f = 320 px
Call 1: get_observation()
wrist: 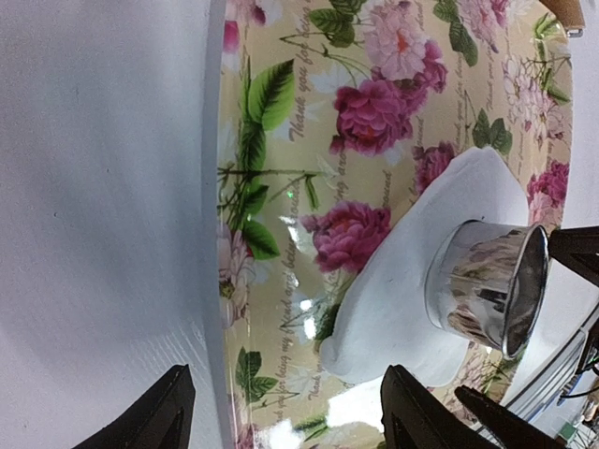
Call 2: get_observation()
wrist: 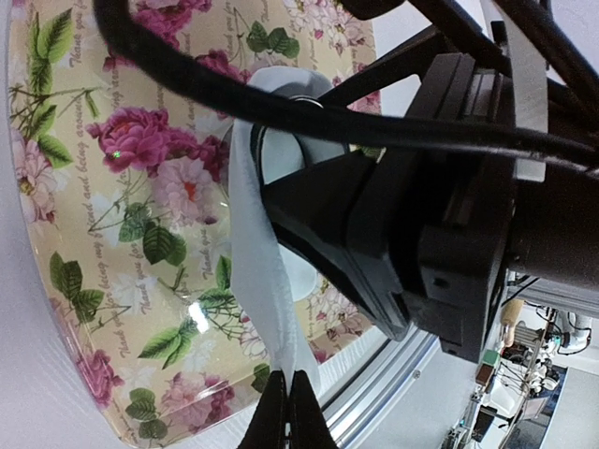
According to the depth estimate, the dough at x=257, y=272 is 10.9 centimeters from the camera.
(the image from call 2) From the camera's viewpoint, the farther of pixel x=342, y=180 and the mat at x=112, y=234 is the mat at x=112, y=234.
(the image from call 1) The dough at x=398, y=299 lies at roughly 13.0 centimeters from the camera.
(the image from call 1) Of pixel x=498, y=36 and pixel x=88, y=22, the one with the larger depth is pixel x=498, y=36.
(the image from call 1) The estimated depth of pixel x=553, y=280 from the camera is 20.7 centimeters.
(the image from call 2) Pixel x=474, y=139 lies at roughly 4.7 centimeters from the camera.
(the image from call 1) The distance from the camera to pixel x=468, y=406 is 9.6 centimeters.
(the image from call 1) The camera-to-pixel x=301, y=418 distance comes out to 14.3 centimeters.
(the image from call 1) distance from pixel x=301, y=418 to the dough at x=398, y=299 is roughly 8.0 centimeters
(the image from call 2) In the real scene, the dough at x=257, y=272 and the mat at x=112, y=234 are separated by 7.0 centimeters, point to point.
